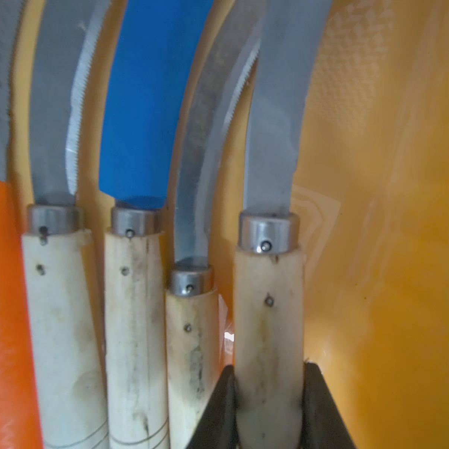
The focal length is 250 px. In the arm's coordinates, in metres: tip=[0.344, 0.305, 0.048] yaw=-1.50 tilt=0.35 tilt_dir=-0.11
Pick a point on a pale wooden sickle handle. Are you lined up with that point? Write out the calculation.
Pale wooden sickle handle: at (266, 275)
Where the gripper would land: (257, 375)
Offset right in the image ≈ 0.000 m
Offset up in the image ≈ 0.042 m
Image right, in the arm's axes = (cos(yaw), sin(yaw)) = (cos(-1.50), sin(-1.50)) = (0.071, -0.997)
Image up, in the arm's axes = (-sin(yaw), cos(yaw)) = (0.997, 0.071)
Move = offset right * image right + offset up * image up = 0.000 * (0.071, -0.997) + 0.042 * (0.997, 0.071) = (0.042, 0.003) m
Goal = tip + move = (0.344, 0.305) + (0.042, 0.003) = (0.386, 0.308) m
Distance to move = sqrt(0.042^2 + 0.003^2) = 0.042 m
Lined up (within 0.02 m)? 0.042 >= 0.02, so no
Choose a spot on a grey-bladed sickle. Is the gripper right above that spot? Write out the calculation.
Grey-bladed sickle: at (234, 49)
Where the gripper would land: (257, 375)
Offset right in the image ≈ -0.009 m
Offset up in the image ≈ 0.106 m
Image right, in the arm's axes = (cos(yaw), sin(yaw)) = (cos(-1.50), sin(-1.50)) = (0.071, -0.997)
Image up, in the arm's axes = (-sin(yaw), cos(yaw)) = (0.997, 0.071)
Move = offset right * image right + offset up * image up = -0.009 * (0.071, -0.997) + 0.106 * (0.997, 0.071) = (0.105, 0.016) m
Goal = tip + move = (0.344, 0.305) + (0.105, 0.016) = (0.449, 0.321) m
Distance to move = sqrt(0.105^2 + 0.016^2) = 0.106 m
Lined up (within 0.02 m)? 0.106 >= 0.02, so no
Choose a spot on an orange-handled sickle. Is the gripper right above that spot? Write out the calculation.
Orange-handled sickle: at (2, 424)
Where the gripper would land: (257, 375)
Offset right in the image ≈ -0.094 m
Offset up in the image ≈ -0.015 m
Image right, in the arm's axes = (cos(yaw), sin(yaw)) = (cos(-1.50), sin(-1.50)) = (0.071, -0.997)
Image up, in the arm's axes = (-sin(yaw), cos(yaw)) = (0.997, 0.071)
Move = offset right * image right + offset up * image up = -0.094 * (0.071, -0.997) + (-0.015) * (0.997, 0.071) = (-0.022, 0.093) m
Goal = tip + move = (0.344, 0.305) + (-0.022, 0.093) = (0.322, 0.398) m
Distance to move = sqrt((-0.022)^2 + 0.093^2) = 0.096 m
Lined up (within 0.02 m)? 0.096 >= 0.02, so no
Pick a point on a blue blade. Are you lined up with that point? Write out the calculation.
Blue blade: at (162, 25)
Where the gripper would land: (257, 375)
Offset right in the image ≈ -0.030 m
Offset up in the image ≈ 0.111 m
Image right, in the arm's axes = (cos(yaw), sin(yaw)) = (cos(-1.50), sin(-1.50)) = (0.071, -0.997)
Image up, in the arm's axes = (-sin(yaw), cos(yaw)) = (0.997, 0.071)
Move = offset right * image right + offset up * image up = -0.030 * (0.071, -0.997) + 0.111 * (0.997, 0.071) = (0.109, 0.038) m
Goal = tip + move = (0.344, 0.305) + (0.109, 0.038) = (0.453, 0.343) m
Distance to move = sqrt(0.109^2 + 0.038^2) = 0.115 m
Lined up (within 0.02 m)? 0.115 >= 0.02, so no
